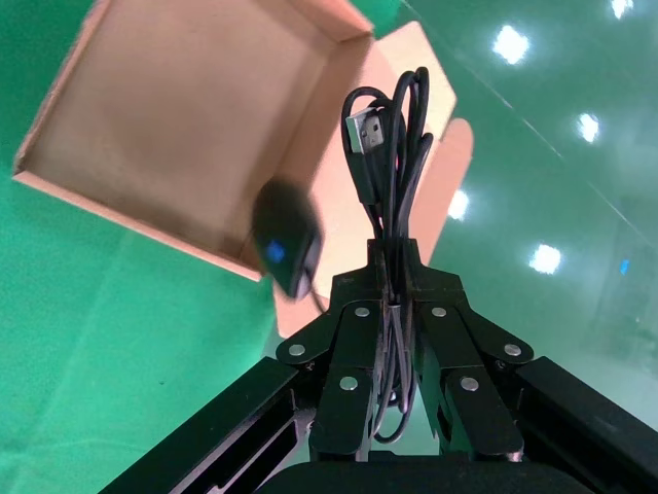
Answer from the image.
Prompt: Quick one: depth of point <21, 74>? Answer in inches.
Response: Point <21, 74> is at a depth of 12.0 inches.

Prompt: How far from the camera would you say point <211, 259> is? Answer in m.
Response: The camera is separated from point <211, 259> by 0.343 metres.

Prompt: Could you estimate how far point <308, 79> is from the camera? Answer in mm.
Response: The camera sees point <308, 79> at a depth of 410 millimetres.

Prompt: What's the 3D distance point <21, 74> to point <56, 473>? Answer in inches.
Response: The Euclidean distance from point <21, 74> to point <56, 473> measures 11.2 inches.

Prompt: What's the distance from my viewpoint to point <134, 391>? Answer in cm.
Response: The z-distance from the camera to point <134, 391> is 37.0 centimetres.

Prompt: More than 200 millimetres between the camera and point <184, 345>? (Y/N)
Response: Y

